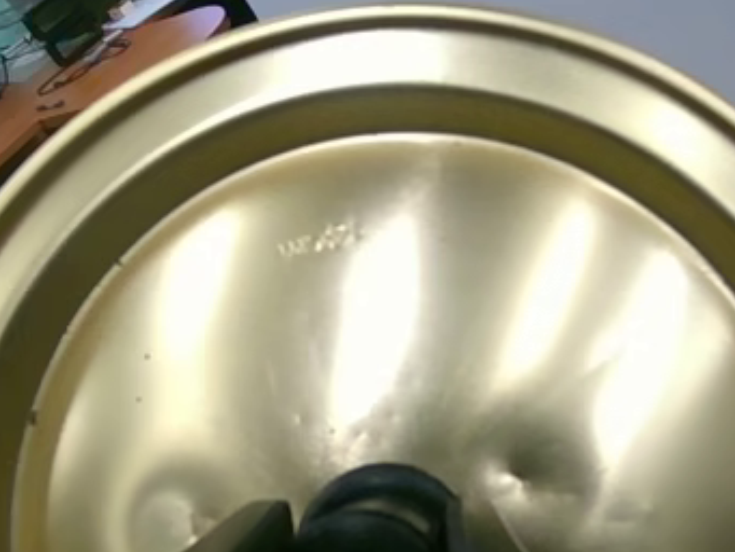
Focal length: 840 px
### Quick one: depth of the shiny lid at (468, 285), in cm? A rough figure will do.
15 cm

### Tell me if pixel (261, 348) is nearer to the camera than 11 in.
yes

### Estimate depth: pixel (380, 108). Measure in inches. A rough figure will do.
6 in

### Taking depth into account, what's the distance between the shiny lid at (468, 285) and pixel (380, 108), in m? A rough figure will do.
0.03 m

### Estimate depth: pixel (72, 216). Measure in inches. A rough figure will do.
6 in

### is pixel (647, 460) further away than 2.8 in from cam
yes

